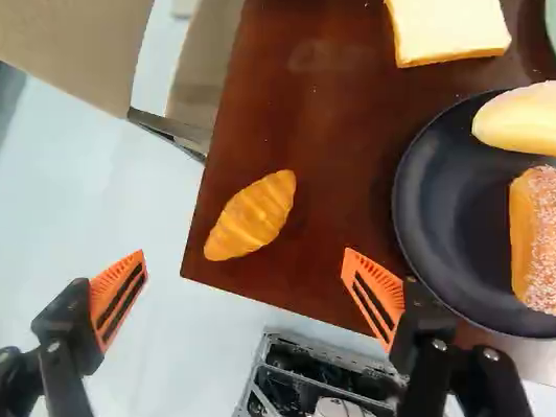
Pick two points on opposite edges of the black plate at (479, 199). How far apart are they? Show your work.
Physical size ≈ 24.8 cm
Edges: (479, 94), (479, 326)
Size in pixels = 326 − 94 = 232 px
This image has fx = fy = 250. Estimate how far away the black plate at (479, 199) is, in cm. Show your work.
Distance = focal length × physical size ÷ size in pixels = 250 × 24.8 ÷ 232 = 26.7 cm
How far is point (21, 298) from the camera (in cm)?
134.8
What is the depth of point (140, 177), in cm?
122.1
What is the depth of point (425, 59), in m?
0.280
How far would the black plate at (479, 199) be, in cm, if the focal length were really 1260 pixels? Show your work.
Distance = focal length × physical size ÷ size in pixels = 1260 × 24.8 ÷ 232 = 134.7 cm
